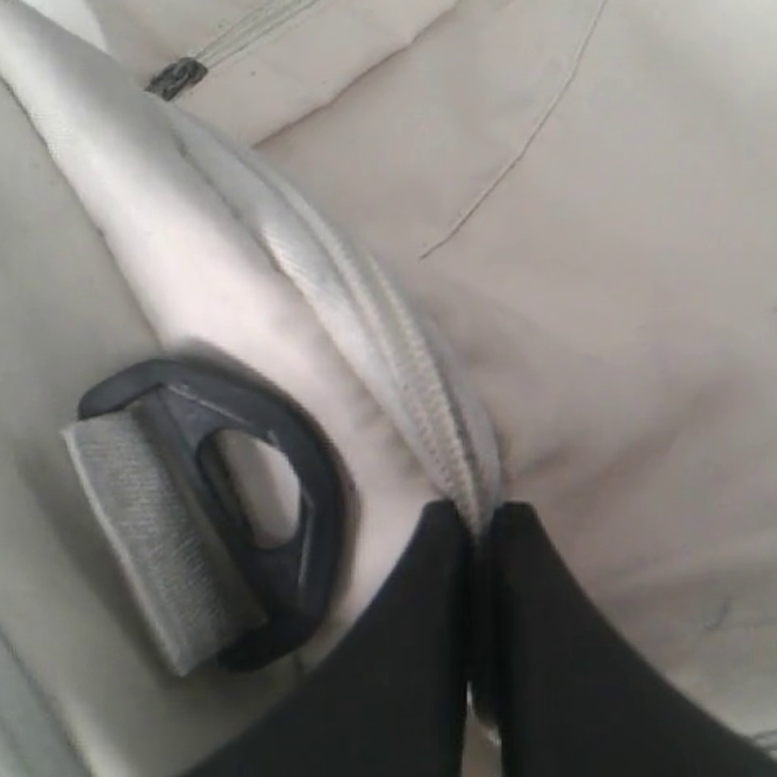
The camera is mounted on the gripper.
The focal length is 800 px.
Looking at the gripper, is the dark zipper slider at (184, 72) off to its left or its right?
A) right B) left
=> B
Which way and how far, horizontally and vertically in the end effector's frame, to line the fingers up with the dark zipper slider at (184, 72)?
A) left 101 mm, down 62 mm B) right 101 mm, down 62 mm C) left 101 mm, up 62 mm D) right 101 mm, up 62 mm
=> C
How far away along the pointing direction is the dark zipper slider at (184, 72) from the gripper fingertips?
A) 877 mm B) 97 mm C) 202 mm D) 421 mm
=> C
